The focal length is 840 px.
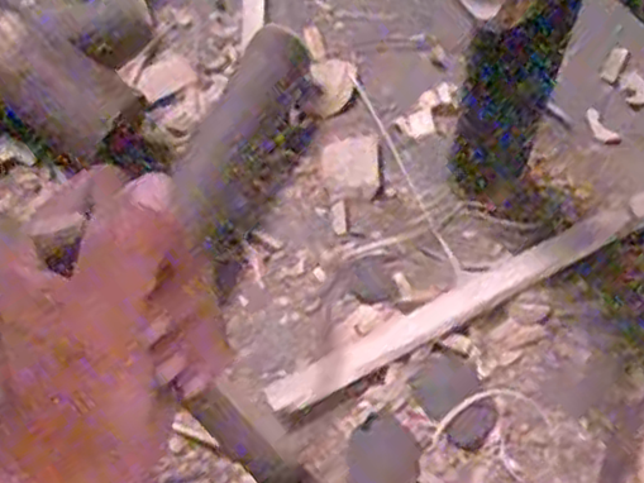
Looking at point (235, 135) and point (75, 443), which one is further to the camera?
point (235, 135)

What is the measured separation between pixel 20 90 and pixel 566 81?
0.477 m

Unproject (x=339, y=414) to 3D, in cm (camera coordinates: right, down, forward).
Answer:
(1.3, 12.9, 63.1)

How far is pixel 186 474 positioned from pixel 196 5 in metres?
0.437

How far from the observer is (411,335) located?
0.652m

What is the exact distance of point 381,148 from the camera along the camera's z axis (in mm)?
736

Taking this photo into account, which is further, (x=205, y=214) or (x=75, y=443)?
(x=205, y=214)

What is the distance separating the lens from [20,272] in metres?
0.702

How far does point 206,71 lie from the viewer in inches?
31.21

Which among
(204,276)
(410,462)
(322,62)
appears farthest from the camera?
(322,62)

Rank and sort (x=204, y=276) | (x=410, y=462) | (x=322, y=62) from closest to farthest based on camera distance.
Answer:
(x=410, y=462), (x=204, y=276), (x=322, y=62)

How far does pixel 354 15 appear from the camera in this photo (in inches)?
31.18

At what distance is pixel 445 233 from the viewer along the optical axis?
69.5cm

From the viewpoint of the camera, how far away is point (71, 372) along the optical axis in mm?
666

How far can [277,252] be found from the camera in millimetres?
701

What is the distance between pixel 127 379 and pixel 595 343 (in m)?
0.365

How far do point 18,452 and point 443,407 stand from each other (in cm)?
32.0

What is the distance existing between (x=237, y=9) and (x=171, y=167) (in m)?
0.188

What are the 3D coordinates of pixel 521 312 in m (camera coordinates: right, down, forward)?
(0.156, 0.056, 0.661)

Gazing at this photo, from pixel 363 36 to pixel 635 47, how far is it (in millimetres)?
247

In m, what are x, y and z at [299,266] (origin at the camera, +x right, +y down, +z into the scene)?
(-0.019, 0.020, 0.693)

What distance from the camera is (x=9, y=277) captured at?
69.8cm

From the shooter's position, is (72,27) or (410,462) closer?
(410,462)
